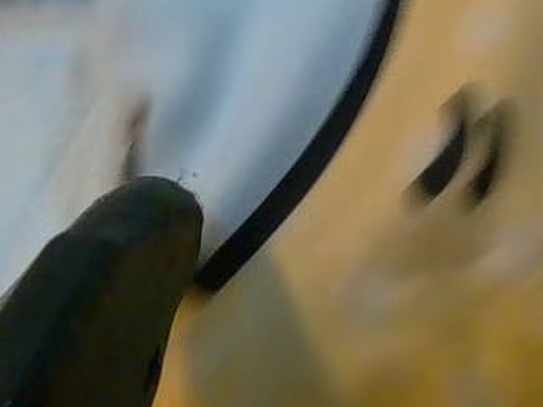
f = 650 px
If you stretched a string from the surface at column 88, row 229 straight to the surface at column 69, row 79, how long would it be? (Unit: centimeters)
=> 13.1
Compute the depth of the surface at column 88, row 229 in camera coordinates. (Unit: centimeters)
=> 8.3
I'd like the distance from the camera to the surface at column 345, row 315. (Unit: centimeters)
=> 11.0
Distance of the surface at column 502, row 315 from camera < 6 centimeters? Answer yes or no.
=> no
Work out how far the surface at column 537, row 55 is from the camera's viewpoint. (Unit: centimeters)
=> 11.5
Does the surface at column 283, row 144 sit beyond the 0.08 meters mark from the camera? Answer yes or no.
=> yes
